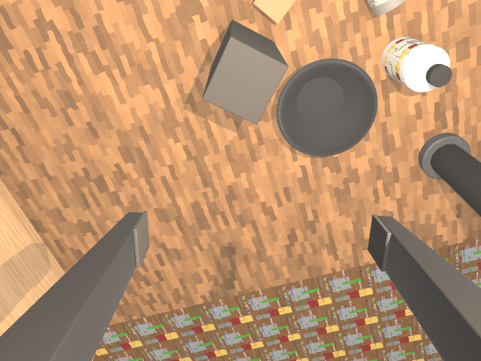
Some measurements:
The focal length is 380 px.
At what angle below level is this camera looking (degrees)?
About 62°.

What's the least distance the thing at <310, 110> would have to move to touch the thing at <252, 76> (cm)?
About 3.8 cm.

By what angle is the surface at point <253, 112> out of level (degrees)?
About 0°.

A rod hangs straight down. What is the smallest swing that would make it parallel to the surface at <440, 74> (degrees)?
About 90°.

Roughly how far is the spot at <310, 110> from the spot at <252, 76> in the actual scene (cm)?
About 25.1 cm.

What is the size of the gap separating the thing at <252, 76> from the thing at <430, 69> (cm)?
About 18.8 cm.

